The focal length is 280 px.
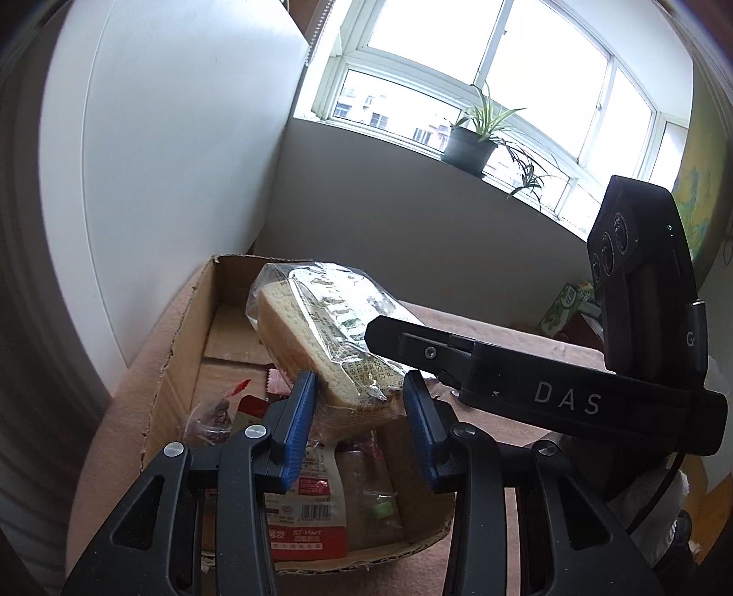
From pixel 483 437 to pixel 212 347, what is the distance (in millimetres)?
234

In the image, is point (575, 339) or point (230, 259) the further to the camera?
point (575, 339)

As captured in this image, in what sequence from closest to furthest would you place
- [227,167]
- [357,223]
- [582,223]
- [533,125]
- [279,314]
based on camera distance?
[279,314] → [227,167] → [357,223] → [533,125] → [582,223]

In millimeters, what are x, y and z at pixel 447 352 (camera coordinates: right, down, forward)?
(30, 16, 93)

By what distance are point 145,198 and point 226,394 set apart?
0.593 ft

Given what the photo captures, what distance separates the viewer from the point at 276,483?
0.064m

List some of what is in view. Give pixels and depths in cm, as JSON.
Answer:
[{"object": "open cardboard box", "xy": [184, 340], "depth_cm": 17.7}, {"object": "green carton", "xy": [562, 308], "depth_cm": 91.8}, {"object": "potted plant", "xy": [473, 138], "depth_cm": 62.5}]

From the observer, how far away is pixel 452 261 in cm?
84.1

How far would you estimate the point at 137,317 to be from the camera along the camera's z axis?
204 mm

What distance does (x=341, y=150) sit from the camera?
63.8cm

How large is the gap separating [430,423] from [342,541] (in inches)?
4.67

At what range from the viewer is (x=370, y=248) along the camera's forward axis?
31.72 inches

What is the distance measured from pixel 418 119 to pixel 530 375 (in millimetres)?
1541

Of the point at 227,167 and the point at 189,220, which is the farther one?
the point at 227,167

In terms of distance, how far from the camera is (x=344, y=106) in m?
1.176

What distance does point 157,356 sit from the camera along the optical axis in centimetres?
20.7

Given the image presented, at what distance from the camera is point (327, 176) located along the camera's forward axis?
0.676m

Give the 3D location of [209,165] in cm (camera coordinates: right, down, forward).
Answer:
(-19.0, -17.4, 28.3)
